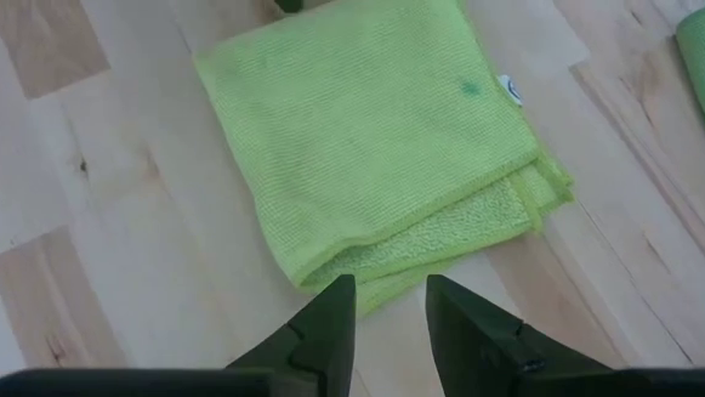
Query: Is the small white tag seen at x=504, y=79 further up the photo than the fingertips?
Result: Yes
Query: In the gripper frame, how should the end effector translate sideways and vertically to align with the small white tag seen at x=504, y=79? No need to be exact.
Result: 8 cm to the right, 5 cm up
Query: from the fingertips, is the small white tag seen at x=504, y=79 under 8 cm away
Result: No
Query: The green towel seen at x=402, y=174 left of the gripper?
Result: No
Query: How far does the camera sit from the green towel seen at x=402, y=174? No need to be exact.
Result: 21 cm
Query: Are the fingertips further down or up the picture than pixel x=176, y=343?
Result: Up
